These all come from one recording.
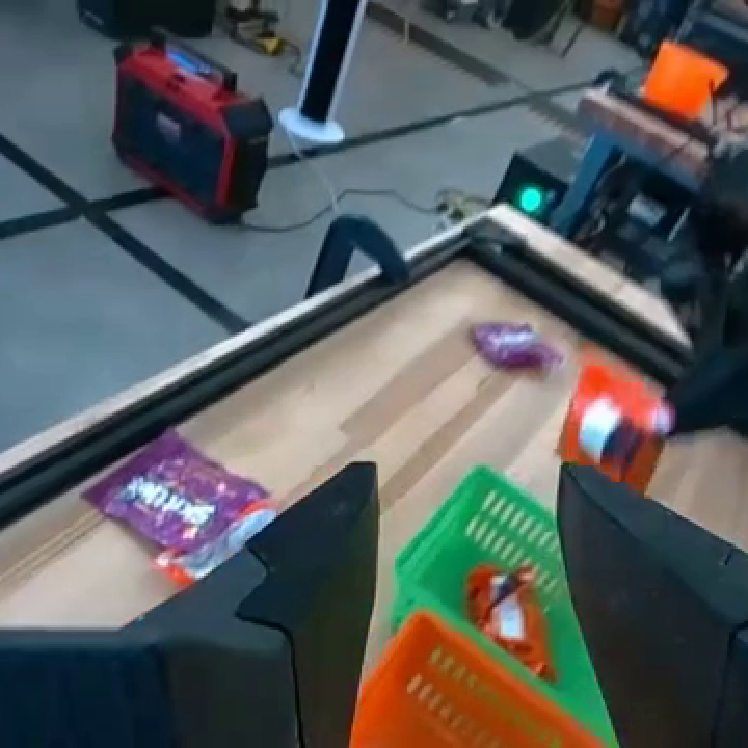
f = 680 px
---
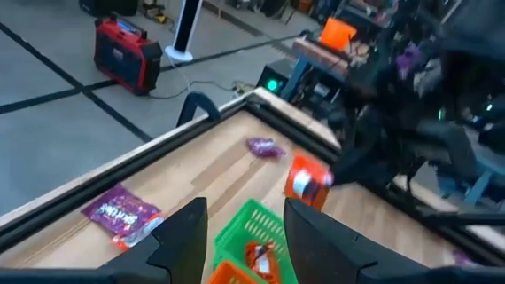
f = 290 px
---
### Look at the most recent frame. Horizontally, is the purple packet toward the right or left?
left

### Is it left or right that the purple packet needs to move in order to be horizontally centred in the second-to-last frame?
right

